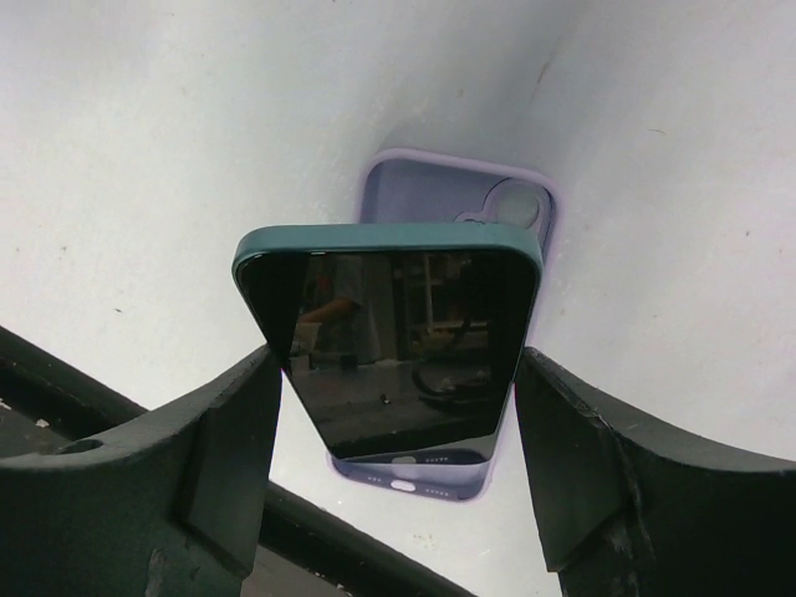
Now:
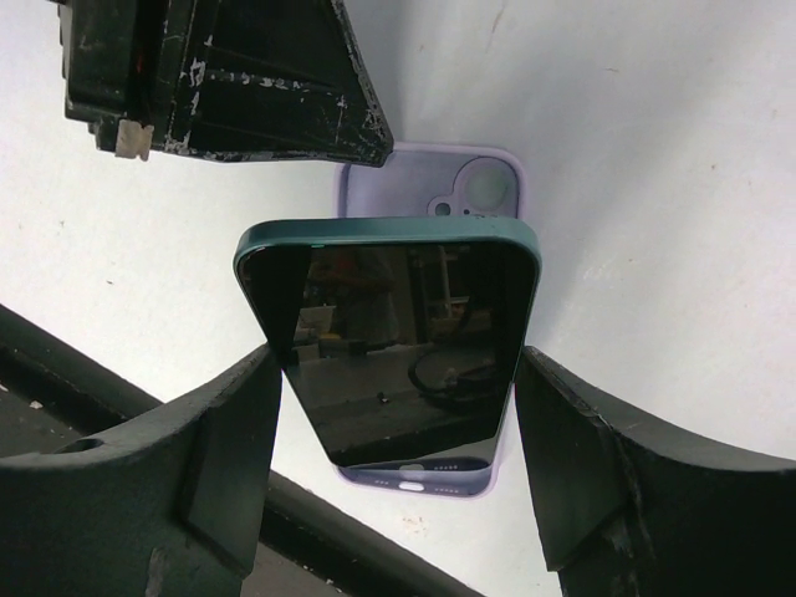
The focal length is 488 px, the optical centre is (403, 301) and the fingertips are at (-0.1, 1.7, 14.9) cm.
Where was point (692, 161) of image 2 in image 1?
[727, 225]
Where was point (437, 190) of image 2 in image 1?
[466, 206]
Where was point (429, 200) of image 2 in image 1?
[456, 215]
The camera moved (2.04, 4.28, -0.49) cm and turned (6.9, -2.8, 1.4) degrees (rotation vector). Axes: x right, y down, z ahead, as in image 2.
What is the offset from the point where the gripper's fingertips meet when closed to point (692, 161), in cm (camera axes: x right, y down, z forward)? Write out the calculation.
Match in image 1: (727, 225)
Lens distortion: small
Without the rotation = (727, 225) rotated by (-6.9, 2.8, -1.4) degrees = (757, 274)
Shift in y = 274 - 161 = 113 px
Pixels from centre = 274 - 301 = -27 px
Depth = (focal length · move down - pixels from centre · move ahead) / shift = (488 · 4.28 - (-27) · (-0.49)) / 113 = (2088.64 - 13.23) / 113 = 2075.41 / 113 = 18.4 cm
Right of the camera ≈ 11.0 cm
Down from the camera ≈ -5.4 cm
From the fingertips = (right, down, depth) - fingertips = (11.0, -5.4, 18.4) - (-0.1, 1.7, 14.9) = (11.1, -7.1, 3.5) cm
Between the fingers? no
